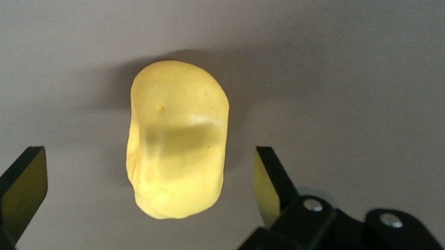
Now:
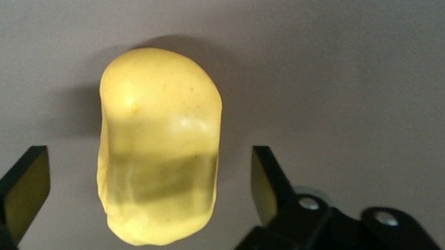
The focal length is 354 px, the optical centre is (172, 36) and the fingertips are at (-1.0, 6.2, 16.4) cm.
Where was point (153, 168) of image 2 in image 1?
[174, 156]
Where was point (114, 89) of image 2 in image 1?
[144, 93]
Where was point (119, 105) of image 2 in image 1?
[148, 105]
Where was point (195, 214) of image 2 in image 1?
[207, 193]
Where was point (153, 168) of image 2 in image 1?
[174, 156]
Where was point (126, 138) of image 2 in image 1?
[153, 132]
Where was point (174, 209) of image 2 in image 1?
[190, 189]
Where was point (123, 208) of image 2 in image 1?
[149, 188]
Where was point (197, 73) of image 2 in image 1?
[211, 81]
